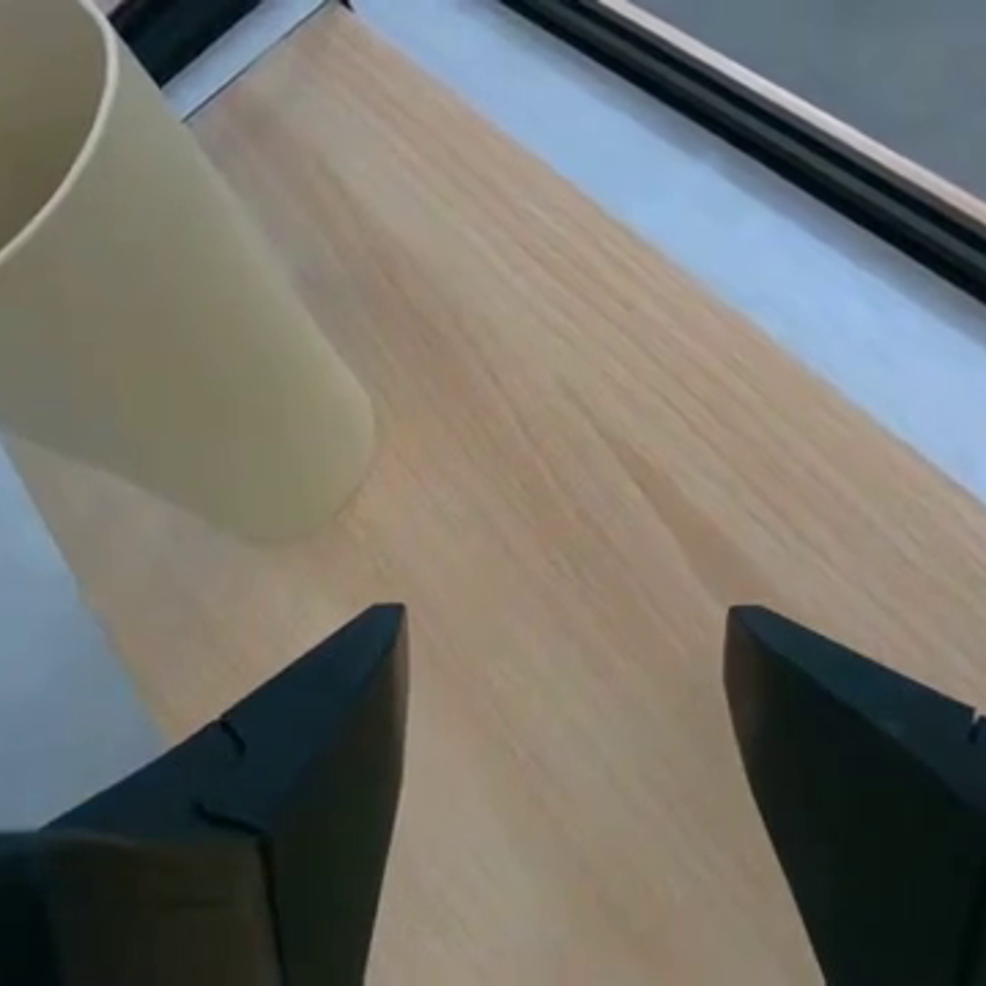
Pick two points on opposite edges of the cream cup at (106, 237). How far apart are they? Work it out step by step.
Physical size ~ 6.8 cm
Edges: (13, 431), (168, 111)
Size in the image = sqrt((168 - 13)**2 + (431 - 111)**2) = 356 px
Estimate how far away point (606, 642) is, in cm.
21.8
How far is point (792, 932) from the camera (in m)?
0.184
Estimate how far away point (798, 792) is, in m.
0.088
